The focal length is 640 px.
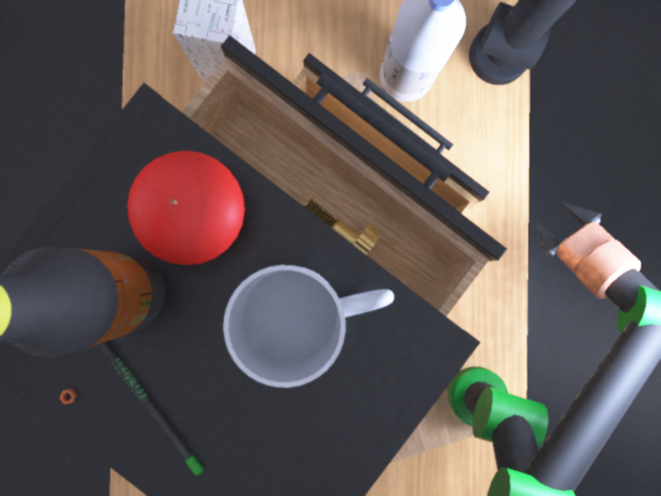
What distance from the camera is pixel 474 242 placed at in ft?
1.681

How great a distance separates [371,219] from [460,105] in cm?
51.2

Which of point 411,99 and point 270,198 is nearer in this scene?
point 270,198

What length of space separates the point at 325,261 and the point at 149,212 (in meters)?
0.140

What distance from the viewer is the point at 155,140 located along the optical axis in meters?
0.491

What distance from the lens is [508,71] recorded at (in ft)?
3.372

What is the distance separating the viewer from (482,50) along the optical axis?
96.9 centimetres

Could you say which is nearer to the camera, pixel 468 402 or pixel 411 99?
pixel 468 402

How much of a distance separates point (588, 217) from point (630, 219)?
39.69 inches

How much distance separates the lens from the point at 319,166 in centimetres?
62.6

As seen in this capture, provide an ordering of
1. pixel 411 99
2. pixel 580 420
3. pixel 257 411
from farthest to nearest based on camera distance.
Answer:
pixel 411 99, pixel 580 420, pixel 257 411

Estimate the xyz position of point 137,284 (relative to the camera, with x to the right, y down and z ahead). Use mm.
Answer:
(-125, 24, 417)

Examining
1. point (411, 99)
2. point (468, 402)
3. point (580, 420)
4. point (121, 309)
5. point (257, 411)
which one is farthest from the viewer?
point (411, 99)

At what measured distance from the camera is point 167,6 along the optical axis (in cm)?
105.5

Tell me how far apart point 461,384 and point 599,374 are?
25.9cm

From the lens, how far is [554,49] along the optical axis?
1839 mm

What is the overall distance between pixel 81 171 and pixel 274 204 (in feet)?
0.489

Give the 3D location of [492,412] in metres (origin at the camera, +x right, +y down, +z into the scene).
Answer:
(0.208, 0.212, 0.825)

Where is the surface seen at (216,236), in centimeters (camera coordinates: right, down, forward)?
(-7.6, -0.8, 43.0)

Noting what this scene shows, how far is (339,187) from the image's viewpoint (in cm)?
62.5

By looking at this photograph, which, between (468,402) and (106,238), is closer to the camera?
(106,238)

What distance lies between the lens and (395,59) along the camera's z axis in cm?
90.9

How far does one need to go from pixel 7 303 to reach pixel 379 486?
873 millimetres
